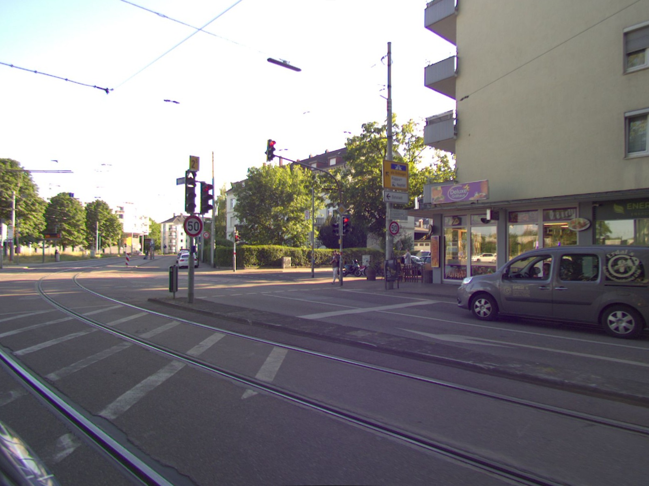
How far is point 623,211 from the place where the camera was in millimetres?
13078

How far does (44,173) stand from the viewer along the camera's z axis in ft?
96.4

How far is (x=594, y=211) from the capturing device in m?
13.6

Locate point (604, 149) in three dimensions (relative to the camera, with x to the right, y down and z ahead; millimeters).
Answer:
(9435, -3069, 13421)

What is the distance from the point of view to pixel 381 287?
59.5 feet

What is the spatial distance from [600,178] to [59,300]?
17.6 meters

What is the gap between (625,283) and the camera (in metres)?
7.49

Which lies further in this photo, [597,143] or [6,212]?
[6,212]

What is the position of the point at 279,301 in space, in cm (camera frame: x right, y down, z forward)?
(-135, 173, 1231)

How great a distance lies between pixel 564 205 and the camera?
1448cm

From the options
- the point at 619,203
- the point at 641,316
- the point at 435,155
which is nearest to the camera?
the point at 641,316

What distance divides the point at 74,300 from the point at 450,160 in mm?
28660

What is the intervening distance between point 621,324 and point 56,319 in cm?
1121

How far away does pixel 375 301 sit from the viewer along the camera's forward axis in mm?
12733

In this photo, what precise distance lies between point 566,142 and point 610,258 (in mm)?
8288

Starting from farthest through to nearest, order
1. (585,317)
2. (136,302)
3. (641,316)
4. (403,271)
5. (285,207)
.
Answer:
(285,207) → (403,271) → (136,302) → (585,317) → (641,316)

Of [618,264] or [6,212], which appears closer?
[618,264]

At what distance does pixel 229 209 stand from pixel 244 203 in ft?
139

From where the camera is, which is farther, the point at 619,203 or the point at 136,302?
the point at 619,203

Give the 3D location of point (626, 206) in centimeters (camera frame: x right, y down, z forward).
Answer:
(988, -116, 1302)

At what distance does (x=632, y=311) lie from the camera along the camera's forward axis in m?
7.33

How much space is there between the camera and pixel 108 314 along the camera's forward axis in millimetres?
9502

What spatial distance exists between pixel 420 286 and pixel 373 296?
397 cm
